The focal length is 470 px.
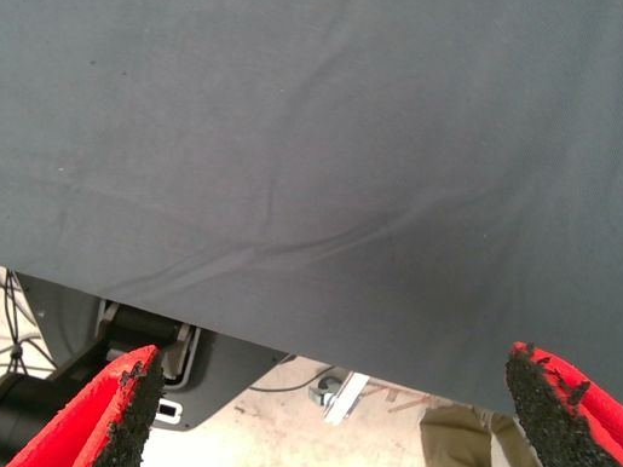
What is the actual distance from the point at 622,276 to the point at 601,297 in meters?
0.02

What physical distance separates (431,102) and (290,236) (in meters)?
0.11

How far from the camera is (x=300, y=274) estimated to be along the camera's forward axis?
28.3 cm

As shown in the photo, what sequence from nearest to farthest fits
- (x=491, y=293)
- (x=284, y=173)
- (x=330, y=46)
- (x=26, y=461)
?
(x=26, y=461) → (x=330, y=46) → (x=284, y=173) → (x=491, y=293)

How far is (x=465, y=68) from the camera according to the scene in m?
0.25

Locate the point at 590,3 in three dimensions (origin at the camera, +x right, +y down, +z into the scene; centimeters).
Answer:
(14.2, -11.7, 24.0)

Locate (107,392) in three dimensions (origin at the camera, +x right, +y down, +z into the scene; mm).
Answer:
(-35, 27, 78)

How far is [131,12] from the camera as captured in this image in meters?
0.23

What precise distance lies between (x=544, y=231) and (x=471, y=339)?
8.1 centimetres

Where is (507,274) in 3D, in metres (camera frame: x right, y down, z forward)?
(0.119, 0.025, 0.285)

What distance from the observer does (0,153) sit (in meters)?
0.25

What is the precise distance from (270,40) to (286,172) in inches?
2.74

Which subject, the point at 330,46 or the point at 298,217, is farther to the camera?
the point at 298,217

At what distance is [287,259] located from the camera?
0.28 m

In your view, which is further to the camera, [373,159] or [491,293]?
[491,293]

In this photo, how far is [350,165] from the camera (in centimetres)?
26.2

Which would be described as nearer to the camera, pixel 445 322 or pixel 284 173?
pixel 284 173

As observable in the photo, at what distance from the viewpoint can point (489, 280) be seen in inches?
11.27

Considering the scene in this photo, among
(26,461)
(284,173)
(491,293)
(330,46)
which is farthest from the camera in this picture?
(491,293)

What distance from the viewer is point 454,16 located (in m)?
0.24

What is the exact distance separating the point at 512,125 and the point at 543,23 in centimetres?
5.2

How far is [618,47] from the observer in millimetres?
246

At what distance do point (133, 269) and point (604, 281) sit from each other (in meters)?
0.29
